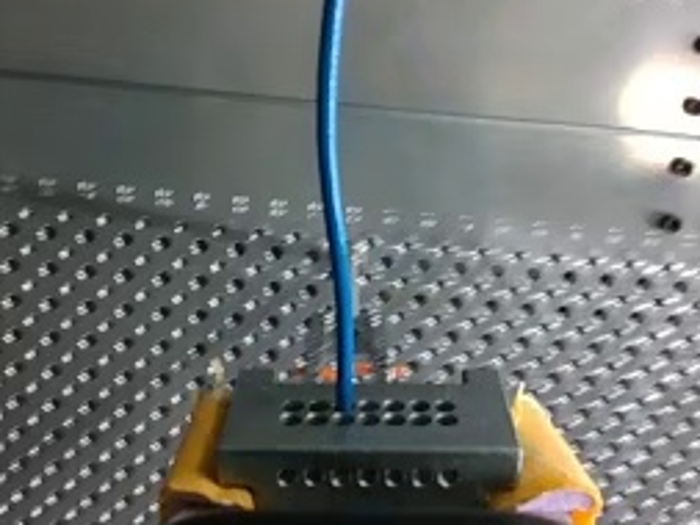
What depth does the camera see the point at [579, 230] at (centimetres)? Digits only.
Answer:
44
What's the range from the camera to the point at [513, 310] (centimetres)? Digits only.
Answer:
46
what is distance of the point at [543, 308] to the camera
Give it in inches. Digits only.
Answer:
18
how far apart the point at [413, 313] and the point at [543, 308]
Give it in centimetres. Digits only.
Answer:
7
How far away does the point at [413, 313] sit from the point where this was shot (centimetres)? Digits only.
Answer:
46
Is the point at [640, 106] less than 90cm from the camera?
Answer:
Yes.
